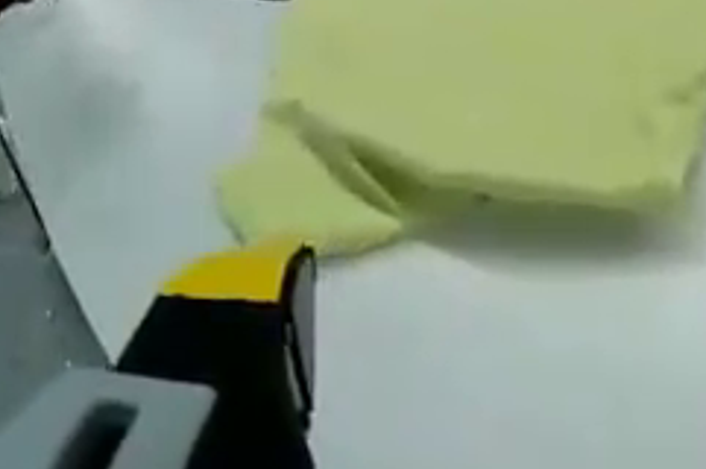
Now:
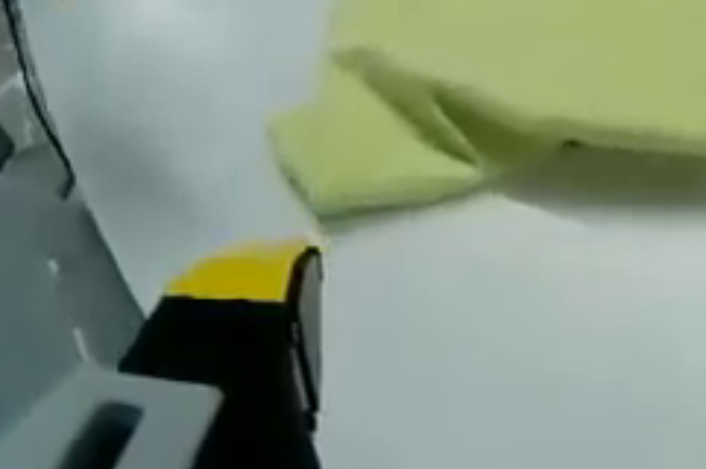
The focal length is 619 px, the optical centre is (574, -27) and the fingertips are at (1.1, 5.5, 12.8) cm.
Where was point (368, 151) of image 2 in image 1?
[303, 203]
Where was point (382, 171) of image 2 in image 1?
[316, 222]
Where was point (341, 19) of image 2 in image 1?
[279, 68]
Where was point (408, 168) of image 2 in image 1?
[339, 219]
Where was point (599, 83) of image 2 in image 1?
[509, 133]
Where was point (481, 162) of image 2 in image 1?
[402, 214]
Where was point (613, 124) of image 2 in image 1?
[519, 177]
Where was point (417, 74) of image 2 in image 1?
[338, 130]
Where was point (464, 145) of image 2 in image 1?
[385, 197]
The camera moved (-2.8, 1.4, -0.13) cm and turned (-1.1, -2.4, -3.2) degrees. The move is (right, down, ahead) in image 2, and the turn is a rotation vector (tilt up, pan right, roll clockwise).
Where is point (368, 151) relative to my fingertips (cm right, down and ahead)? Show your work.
In image 1: (303, 203)
Lens distortion: too large to triangulate
Estimated depth ≈ 24.7 cm
Right of the camera ≈ -8.9 cm
Down from the camera ≈ 7.6 cm
Offset = (right, down, depth) - fingertips = (-8.9, 7.6, 24.7) - (1.1, 5.5, 12.8) = (-10.0, 2.1, 11.9) cm
Between the fingers? no
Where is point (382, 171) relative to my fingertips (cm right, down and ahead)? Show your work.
In image 1: (316, 222)
Lens distortion: too large to triangulate
Estimated depth ≈ 23.8 cm
Right of the camera ≈ -8.0 cm
Down from the camera ≈ 8.2 cm
Offset = (right, down, depth) - fingertips = (-8.0, 8.2, 23.8) - (1.1, 5.5, 12.8) = (-9.1, 2.7, 11.0) cm
Between the fingers? no
